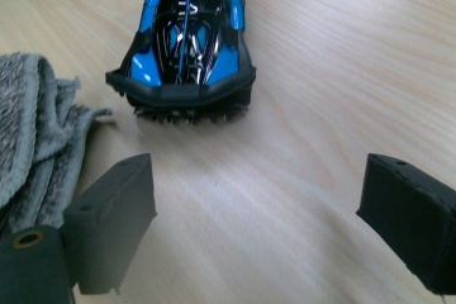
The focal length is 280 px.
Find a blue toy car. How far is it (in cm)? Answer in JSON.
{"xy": [183, 77], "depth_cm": 13.4}
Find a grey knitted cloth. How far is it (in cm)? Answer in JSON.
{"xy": [25, 123], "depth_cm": 10.6}
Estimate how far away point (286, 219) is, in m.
0.122
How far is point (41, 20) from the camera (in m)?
0.204
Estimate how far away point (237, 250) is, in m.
0.115
